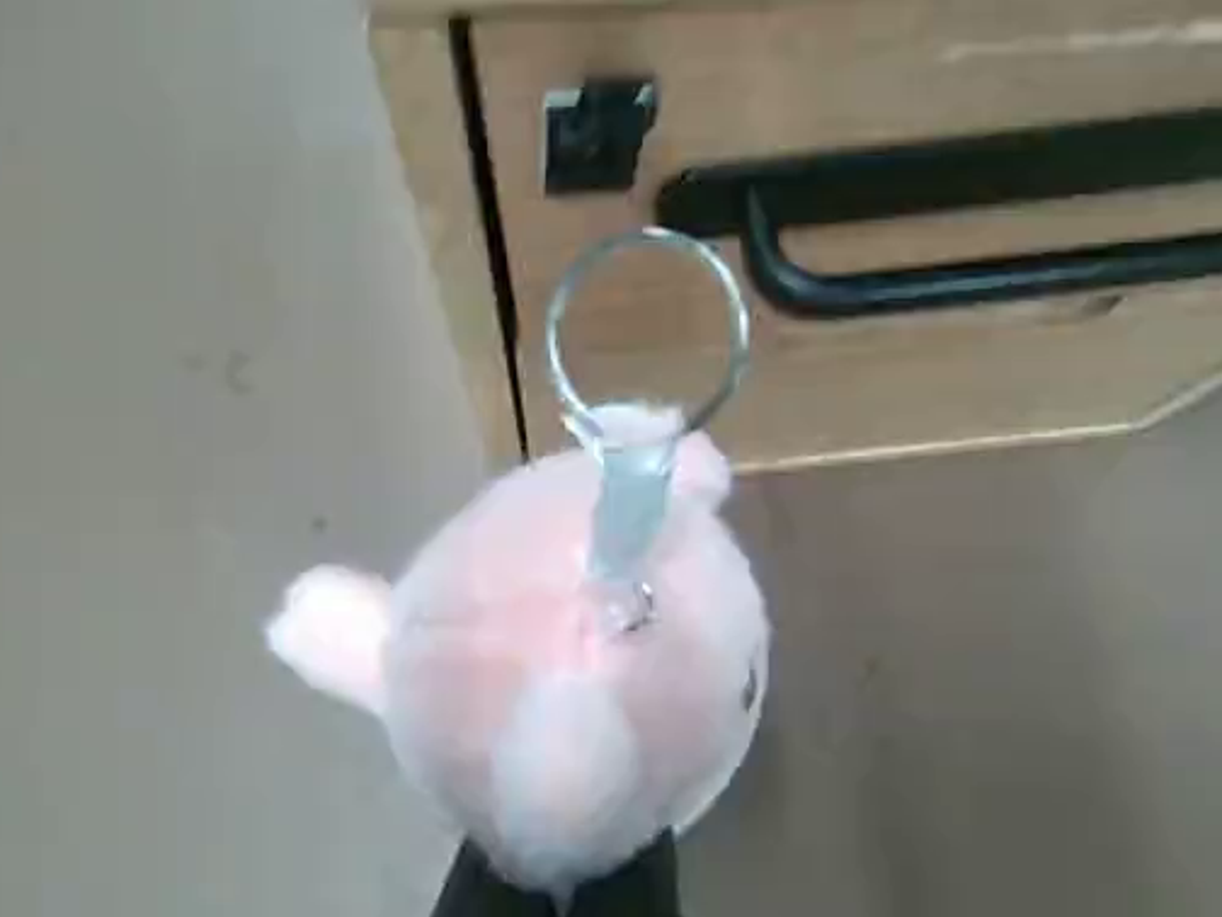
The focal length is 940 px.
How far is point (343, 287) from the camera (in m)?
0.48
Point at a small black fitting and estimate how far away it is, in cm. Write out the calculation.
Position in the image: (597, 141)
Opposite edges: (544, 135), (643, 135)
Apparent size = 643 - 544 = 99 px
Physical size ≈ 2.1 cm
Depth = focal length · physical size / apparent size = 940 · 2.1 / 99 = 19.9 cm
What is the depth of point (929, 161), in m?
0.23
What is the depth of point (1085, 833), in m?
0.45
